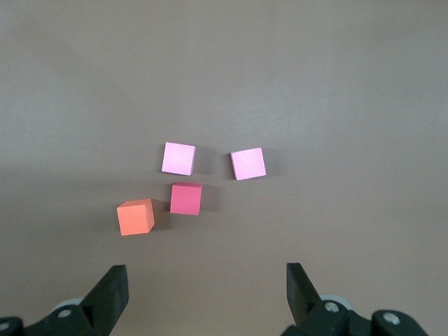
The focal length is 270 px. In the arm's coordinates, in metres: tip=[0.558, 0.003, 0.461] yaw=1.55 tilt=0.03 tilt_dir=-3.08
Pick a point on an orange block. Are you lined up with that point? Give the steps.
Orange block: at (136, 213)
Where the gripper would land: (219, 178)
Gap right in the picture ≈ -0.175 m
Gap up in the picture ≈ -0.065 m
Picture right, in the arm's axes = (cos(yaw), sin(yaw)) = (cos(1.55), sin(1.55)) = (0.021, 1.000)
Picture up, in the arm's axes = (-sin(yaw), cos(yaw)) = (-1.000, 0.021)
Move = gap right × picture right + gap up × picture up = -0.175 × (0.021, 1.000) + (-0.065) × (-1.000, 0.021) = (0.061, -0.176) m
New position = tip + move = (0.558, 0.003) + (0.061, -0.176) = (0.619, -0.173) m
Length of the move = √(0.061² + (-0.176)²) = 0.186 m
Lined up (within 0.02 m)? 0.186 ≥ 0.02, so no
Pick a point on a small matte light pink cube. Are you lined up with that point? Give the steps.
Small matte light pink cube: at (248, 162)
Where the gripper would land: (219, 178)
Gap right in the picture ≈ 0.061 m
Gap up in the picture ≈ 0.038 m
Picture right, in the arm's axes = (cos(yaw), sin(yaw)) = (cos(1.55), sin(1.55)) = (0.021, 1.000)
Picture up, in the arm's axes = (-sin(yaw), cos(yaw)) = (-1.000, 0.021)
Move = gap right × picture right + gap up × picture up = 0.061 × (0.021, 1.000) + 0.038 × (-1.000, 0.021) = (-0.037, 0.062) m
New position = tip + move = (0.558, 0.003) + (-0.037, 0.062) = (0.521, 0.065) m
Length of the move = √((-0.037)² + 0.062²) = 0.072 m
Lined up (within 0.02 m)? 0.072 ≥ 0.02, so no
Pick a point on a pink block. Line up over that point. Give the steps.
Pink block: at (185, 194)
Where the gripper would land: (219, 178)
Gap right in the picture ≈ -0.070 m
Gap up in the picture ≈ -0.025 m
Picture right, in the arm's axes = (cos(yaw), sin(yaw)) = (cos(1.55), sin(1.55)) = (0.021, 1.000)
Picture up, in the arm's axes = (-sin(yaw), cos(yaw)) = (-1.000, 0.021)
Move = gap right × picture right + gap up × picture up = -0.070 × (0.021, 1.000) + (-0.025) × (-1.000, 0.021) = (0.024, -0.071) m
New position = tip + move = (0.558, 0.003) + (0.024, -0.071) = (0.582, -0.068) m
Length of the move = √(0.024² + (-0.071)²) = 0.075 m
Lined up before moving (within 0.02 m)? 0.075 ≥ 0.02, so no
